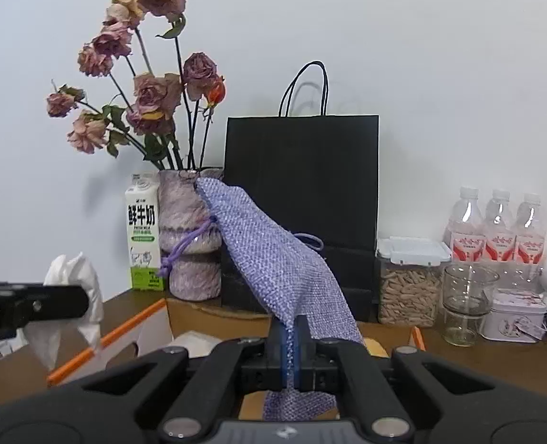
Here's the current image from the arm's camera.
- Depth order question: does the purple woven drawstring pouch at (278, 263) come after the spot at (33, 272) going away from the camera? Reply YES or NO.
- NO
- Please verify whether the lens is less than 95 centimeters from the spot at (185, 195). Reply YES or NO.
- YES
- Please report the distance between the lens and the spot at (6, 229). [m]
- 1.025 meters from the camera.
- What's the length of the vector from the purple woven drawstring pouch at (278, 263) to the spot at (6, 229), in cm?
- 132.0 centimeters
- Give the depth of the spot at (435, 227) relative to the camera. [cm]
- Estimated at 59.5 centimeters.
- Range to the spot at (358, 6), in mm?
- 569 millimeters.
